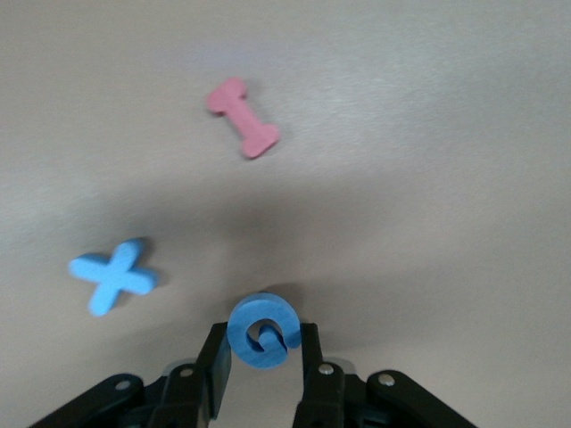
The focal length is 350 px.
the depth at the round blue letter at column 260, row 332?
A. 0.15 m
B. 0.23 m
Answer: A
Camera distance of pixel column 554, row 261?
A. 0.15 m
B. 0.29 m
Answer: A
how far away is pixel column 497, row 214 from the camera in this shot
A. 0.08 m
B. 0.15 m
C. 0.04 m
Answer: B
